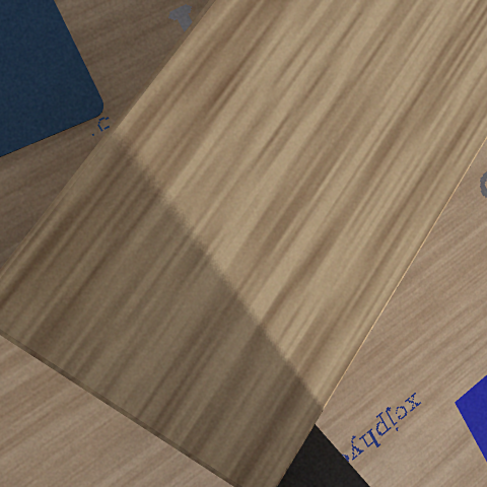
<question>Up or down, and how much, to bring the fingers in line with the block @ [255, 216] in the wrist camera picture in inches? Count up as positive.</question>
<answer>+1.9</answer>
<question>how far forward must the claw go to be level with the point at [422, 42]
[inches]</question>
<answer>0.4</answer>
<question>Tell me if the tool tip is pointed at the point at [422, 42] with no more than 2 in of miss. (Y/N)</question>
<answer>N</answer>
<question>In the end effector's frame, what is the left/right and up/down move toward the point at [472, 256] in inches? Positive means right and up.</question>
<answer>+4.8, +0.1</answer>
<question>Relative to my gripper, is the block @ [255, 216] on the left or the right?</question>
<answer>right</answer>
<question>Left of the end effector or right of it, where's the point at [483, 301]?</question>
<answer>right</answer>
